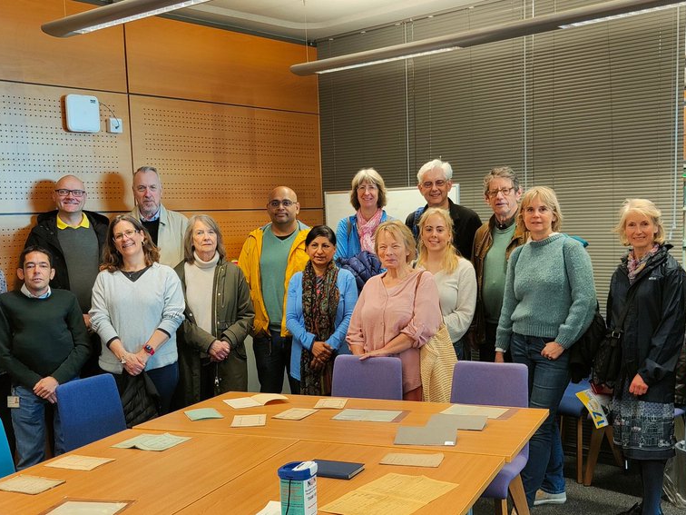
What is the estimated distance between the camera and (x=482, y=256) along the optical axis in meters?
4.34

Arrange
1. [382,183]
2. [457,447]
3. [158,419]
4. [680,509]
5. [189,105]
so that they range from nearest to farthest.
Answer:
[457,447] < [158,419] < [680,509] < [382,183] < [189,105]

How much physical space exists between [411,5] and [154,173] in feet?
8.15

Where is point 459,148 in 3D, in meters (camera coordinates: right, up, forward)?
(0.97, 0.91, 5.80)

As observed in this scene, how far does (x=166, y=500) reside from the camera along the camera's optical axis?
219 cm

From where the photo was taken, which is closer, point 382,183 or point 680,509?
point 680,509

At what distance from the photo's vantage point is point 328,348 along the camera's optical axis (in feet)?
13.8

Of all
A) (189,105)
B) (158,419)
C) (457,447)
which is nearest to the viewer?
(457,447)

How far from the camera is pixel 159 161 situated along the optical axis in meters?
5.65

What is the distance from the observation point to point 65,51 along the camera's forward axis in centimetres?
513

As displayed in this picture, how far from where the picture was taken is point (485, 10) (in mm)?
5506

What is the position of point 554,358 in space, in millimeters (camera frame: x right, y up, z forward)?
(1112, -529, 3619)

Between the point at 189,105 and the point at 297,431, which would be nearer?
the point at 297,431

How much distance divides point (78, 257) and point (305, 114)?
2720 millimetres

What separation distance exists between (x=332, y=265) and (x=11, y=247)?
2213 millimetres

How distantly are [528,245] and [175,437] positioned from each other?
6.74ft

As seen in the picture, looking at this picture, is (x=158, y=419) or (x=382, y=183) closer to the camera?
(x=158, y=419)

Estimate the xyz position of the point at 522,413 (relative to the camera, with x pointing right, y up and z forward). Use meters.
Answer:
(0.77, -0.67, 2.96)

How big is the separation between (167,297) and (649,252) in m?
2.71

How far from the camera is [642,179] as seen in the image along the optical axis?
481cm

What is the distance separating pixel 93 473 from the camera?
2488mm

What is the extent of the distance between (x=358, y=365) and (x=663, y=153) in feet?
8.81

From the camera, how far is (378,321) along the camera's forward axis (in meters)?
3.82
